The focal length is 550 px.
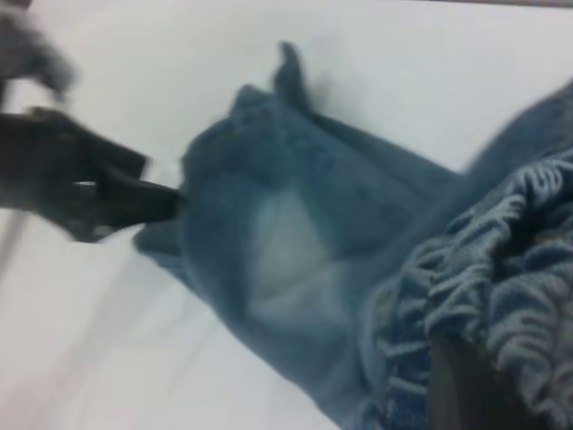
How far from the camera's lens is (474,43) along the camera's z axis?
0.39 meters

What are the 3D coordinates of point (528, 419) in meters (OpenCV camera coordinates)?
(0.049, 0.041, 0.113)

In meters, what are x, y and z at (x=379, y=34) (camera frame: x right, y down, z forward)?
(0.072, -0.141, 0.437)

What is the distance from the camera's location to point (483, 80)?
371 mm

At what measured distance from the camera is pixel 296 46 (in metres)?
0.49

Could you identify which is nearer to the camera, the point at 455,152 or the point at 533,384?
the point at 533,384

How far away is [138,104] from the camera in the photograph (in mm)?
597

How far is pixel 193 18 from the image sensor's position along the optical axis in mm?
590

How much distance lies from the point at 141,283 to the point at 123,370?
0.07 meters

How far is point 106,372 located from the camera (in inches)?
19.14

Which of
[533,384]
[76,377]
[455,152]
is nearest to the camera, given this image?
[533,384]

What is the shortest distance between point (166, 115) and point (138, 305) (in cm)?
19.6

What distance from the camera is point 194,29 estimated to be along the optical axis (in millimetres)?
583

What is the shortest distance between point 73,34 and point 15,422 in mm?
483

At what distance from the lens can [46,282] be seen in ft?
1.91

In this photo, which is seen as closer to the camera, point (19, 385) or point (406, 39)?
point (406, 39)

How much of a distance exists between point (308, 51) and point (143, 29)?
256 millimetres

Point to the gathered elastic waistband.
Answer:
(503, 272)
